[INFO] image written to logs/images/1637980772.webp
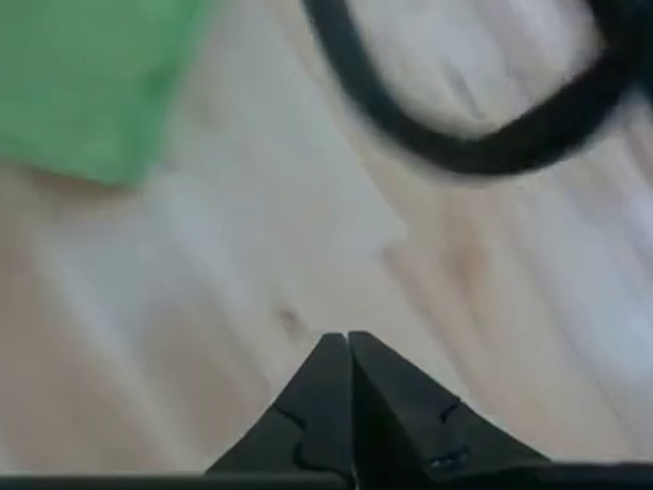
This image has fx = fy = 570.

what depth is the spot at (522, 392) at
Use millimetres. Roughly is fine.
Somewhere near 270 mm.
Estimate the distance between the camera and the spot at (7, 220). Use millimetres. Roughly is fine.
I'd estimate 180 mm.
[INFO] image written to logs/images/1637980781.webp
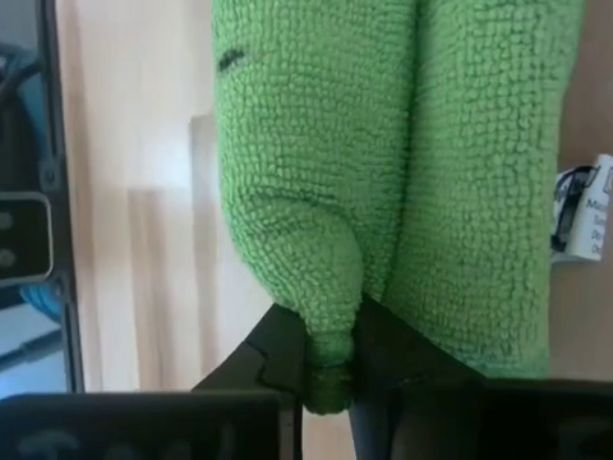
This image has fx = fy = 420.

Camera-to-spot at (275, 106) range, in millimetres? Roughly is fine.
The depth is 86 mm.
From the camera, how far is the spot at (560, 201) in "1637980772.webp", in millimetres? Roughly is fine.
Approximately 318 mm.
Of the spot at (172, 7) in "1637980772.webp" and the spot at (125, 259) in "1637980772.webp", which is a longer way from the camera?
The spot at (172, 7) in "1637980772.webp", by depth.
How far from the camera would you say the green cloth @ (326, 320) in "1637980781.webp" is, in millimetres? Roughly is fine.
Around 85 mm.
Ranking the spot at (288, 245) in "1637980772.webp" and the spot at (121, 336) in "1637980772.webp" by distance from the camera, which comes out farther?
The spot at (288, 245) in "1637980772.webp".
